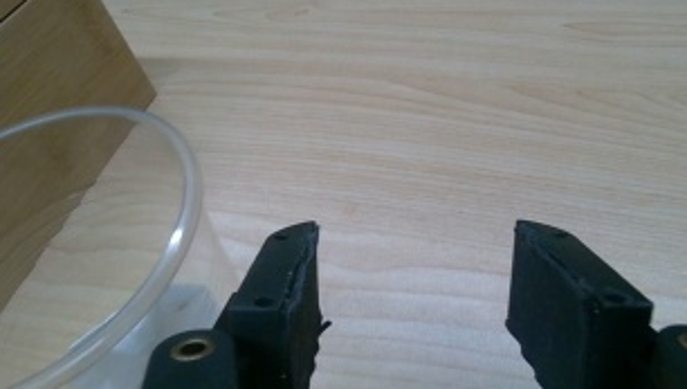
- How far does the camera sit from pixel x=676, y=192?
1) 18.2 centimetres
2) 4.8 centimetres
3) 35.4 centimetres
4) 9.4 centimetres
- 1) 18.2 centimetres
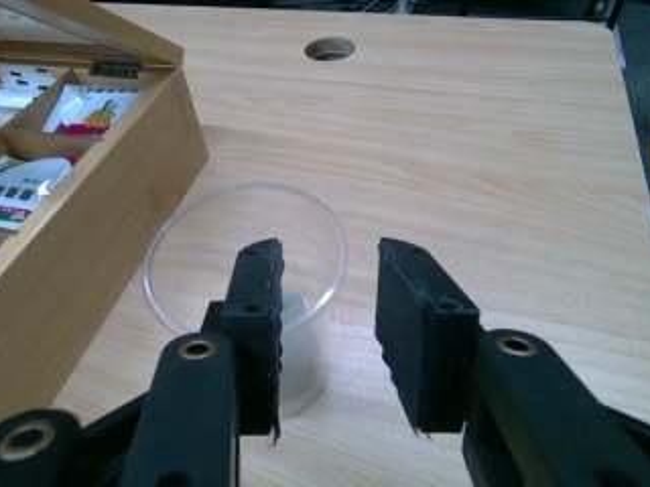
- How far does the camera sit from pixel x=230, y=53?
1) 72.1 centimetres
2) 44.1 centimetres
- 2) 44.1 centimetres
